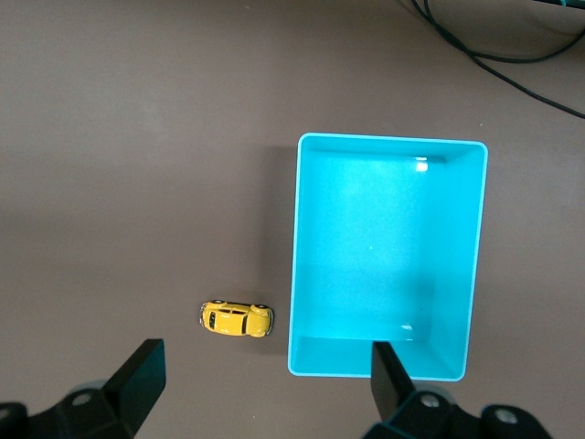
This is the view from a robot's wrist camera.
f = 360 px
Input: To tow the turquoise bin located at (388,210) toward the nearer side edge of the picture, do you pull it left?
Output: no
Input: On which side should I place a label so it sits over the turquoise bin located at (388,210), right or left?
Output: right
